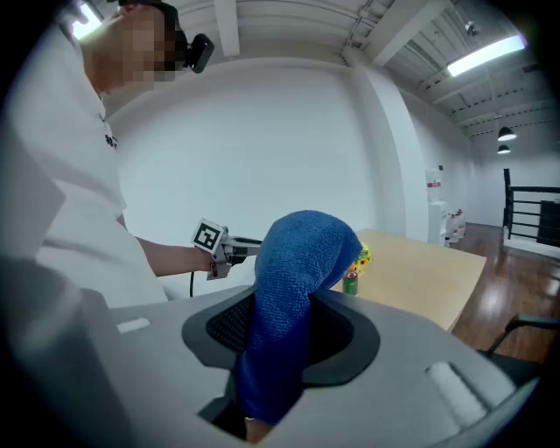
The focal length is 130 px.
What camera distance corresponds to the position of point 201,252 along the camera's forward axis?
31.7 cm

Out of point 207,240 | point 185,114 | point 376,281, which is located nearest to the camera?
point 207,240

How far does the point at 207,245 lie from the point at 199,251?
2.06 inches

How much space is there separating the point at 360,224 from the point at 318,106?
120.3cm

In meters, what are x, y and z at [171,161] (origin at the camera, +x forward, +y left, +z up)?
(0.849, 0.905, 0.498)

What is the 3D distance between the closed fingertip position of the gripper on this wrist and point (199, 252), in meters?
0.300

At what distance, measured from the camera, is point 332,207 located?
1102 mm

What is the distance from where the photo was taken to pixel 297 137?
0.992 metres

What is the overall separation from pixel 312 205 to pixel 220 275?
0.903 metres

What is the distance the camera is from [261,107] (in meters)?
0.912

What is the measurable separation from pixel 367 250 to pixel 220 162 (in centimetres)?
111.0

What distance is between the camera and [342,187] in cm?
109.8

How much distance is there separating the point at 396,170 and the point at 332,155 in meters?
0.646

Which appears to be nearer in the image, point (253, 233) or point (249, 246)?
point (249, 246)

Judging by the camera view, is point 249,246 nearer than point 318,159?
Yes

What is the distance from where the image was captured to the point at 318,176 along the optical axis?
1.055 m

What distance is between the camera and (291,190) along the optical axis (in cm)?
103.3

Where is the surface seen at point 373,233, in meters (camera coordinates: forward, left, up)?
(1.018, -0.800, -0.100)

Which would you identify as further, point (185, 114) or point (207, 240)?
point (185, 114)

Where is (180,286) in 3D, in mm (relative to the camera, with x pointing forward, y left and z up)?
(972, 930, -599)

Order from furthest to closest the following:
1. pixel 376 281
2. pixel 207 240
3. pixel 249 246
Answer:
pixel 376 281 → pixel 249 246 → pixel 207 240

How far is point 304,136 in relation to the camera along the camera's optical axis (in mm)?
1000

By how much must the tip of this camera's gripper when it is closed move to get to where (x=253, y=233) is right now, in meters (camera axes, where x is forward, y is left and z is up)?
(0.915, 0.215, -0.037)

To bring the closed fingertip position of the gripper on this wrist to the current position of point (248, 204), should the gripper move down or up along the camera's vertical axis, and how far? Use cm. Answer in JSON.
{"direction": "up", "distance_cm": 18.7}

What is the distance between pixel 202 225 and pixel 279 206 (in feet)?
2.518

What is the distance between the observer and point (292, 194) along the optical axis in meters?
1.038

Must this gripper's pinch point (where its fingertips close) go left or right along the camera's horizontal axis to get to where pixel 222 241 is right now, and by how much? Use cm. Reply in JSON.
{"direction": "left", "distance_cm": 14.3}
